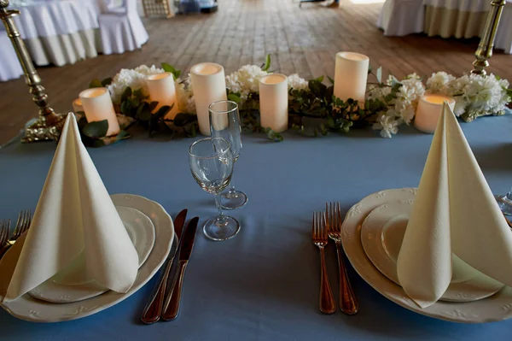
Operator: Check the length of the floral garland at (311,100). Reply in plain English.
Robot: In real life, the floral garland at (311,100) is about 1038 mm long.
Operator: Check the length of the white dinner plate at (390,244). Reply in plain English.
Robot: In real life, the white dinner plate at (390,244) is about 217 mm long.
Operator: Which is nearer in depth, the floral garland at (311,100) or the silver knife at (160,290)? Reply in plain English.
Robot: Weighing the floral garland at (311,100) against the silver knife at (160,290) for camera distance, the nearer is the silver knife.
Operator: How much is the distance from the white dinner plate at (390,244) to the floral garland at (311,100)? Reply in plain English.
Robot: The distance of the white dinner plate at (390,244) from the floral garland at (311,100) is about 561 mm.
